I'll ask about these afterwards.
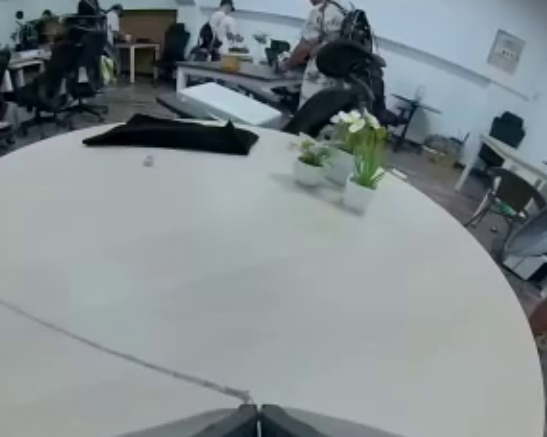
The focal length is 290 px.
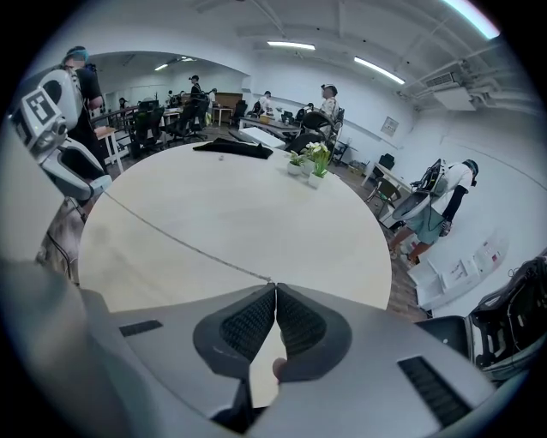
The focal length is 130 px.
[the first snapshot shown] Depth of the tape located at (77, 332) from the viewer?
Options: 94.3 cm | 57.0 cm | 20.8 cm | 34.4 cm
20.8 cm
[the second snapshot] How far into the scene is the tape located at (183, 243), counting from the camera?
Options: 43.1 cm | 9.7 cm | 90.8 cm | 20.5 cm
20.5 cm
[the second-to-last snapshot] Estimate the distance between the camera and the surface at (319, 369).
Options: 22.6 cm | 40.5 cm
22.6 cm
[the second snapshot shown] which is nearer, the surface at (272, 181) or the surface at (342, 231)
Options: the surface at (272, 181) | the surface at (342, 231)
the surface at (342, 231)
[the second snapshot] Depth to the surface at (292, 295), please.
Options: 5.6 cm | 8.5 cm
8.5 cm
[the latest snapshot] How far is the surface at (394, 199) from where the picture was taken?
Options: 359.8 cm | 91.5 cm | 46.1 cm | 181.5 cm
181.5 cm
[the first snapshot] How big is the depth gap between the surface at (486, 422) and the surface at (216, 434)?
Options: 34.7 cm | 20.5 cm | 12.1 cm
12.1 cm
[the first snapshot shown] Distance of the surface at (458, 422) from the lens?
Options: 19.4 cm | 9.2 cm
19.4 cm
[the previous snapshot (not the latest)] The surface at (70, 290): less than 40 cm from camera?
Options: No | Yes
Yes
